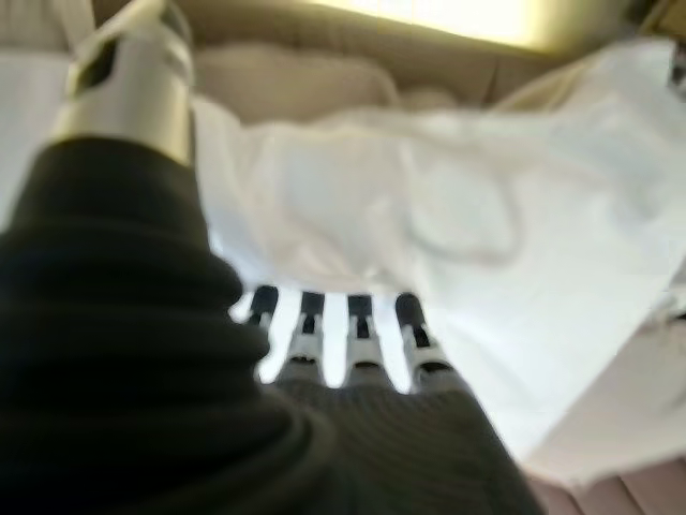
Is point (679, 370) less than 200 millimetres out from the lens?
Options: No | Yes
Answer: No
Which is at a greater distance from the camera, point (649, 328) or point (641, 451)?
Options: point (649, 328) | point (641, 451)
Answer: point (641, 451)
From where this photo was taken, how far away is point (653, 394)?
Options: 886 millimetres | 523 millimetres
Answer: 523 millimetres
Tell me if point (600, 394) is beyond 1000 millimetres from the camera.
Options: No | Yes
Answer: No
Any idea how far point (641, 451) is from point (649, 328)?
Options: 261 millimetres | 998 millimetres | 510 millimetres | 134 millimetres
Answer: 261 millimetres
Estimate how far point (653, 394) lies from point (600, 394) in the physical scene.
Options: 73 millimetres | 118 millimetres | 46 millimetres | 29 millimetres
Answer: 73 millimetres
